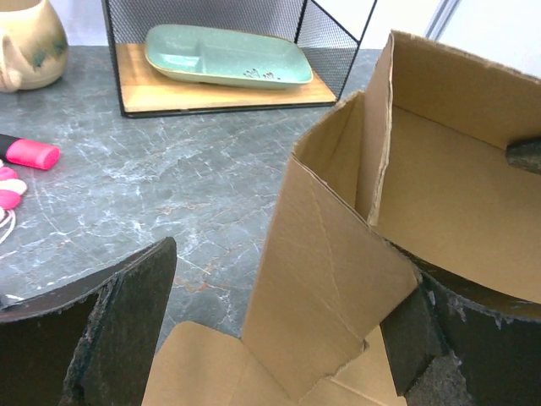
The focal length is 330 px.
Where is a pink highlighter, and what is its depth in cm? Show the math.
Location: (19, 151)
Endpoints: (25, 165), (31, 140)
Apparent size = sqrt((31 - 25)**2 + (165 - 140)**2) = 26 px
Physical size ~ 2.4 cm
Distance = focal length * physical size / apparent size = 330 * 2.4 / 26 = 30.5 cm
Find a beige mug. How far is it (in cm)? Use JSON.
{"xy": [32, 34], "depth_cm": 32.7}
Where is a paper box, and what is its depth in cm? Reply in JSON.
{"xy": [401, 194], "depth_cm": 17.1}
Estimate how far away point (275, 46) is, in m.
0.50
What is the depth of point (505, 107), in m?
0.11
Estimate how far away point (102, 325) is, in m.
0.09
